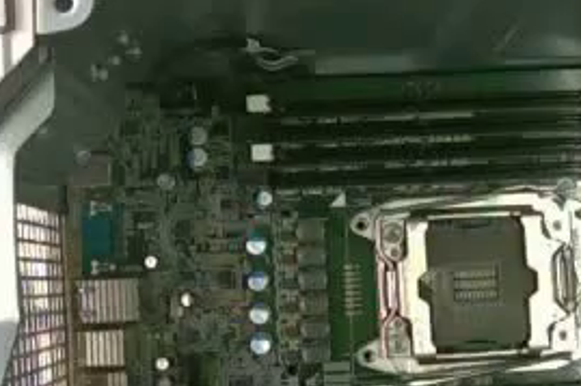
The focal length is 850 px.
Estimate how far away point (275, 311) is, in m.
0.36
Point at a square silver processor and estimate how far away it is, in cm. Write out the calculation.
Pixel: (478, 281)
Opposite edges: (379, 287), (573, 278)
Span in pixels = √((573 − 379)² + (287 − 278)²) = 194 px
True span ≈ 8.3 cm
Depth = focal length × true span / span in pixels = 850 × 8.3 / 194 = 36.4 cm
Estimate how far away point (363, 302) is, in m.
0.36
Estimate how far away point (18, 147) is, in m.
0.23
